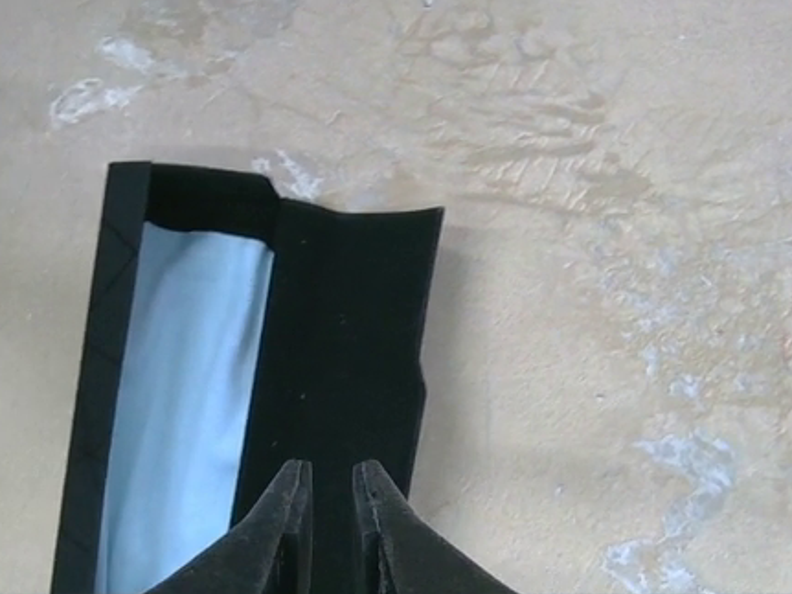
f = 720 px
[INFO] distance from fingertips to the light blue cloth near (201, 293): 109 millimetres
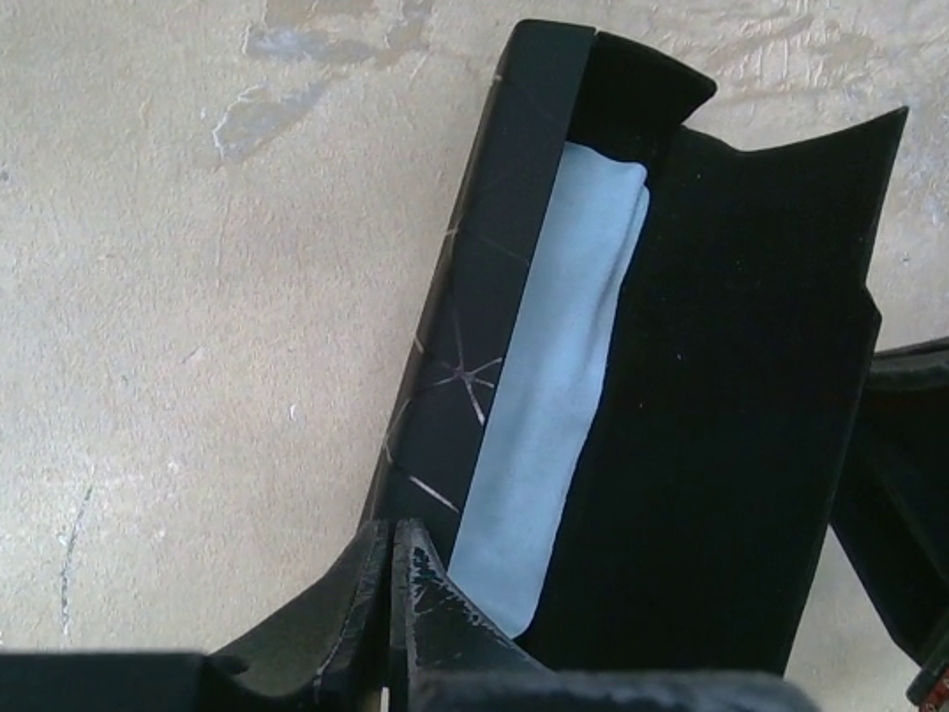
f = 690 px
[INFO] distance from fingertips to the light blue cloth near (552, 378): 66 millimetres
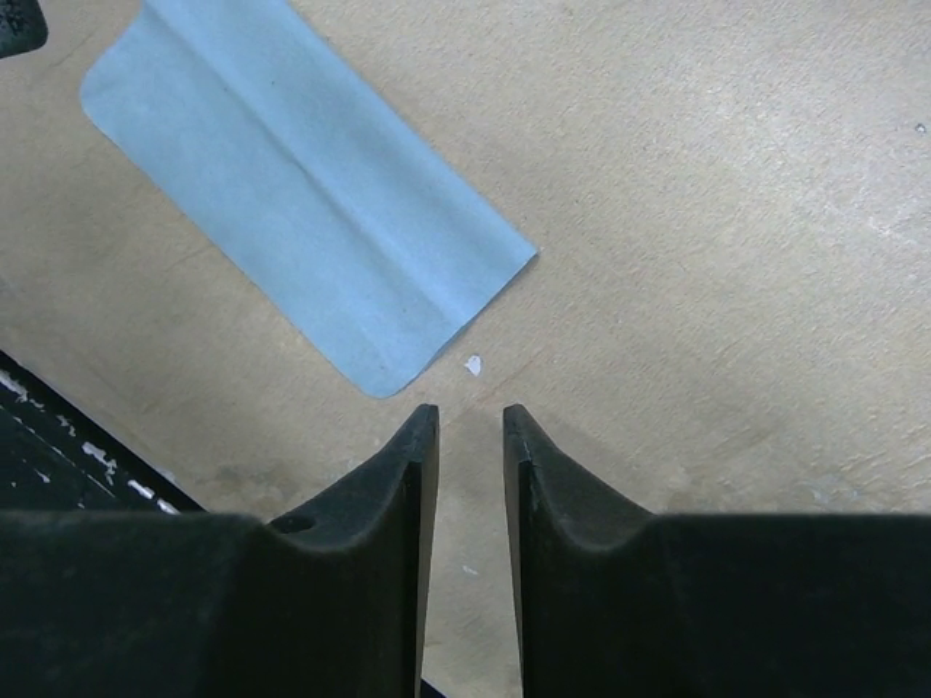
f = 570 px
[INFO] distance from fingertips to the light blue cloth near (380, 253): 60 millimetres
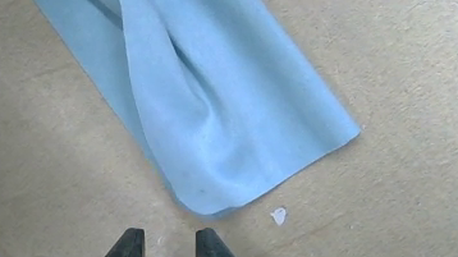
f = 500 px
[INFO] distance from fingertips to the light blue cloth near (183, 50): 65 millimetres
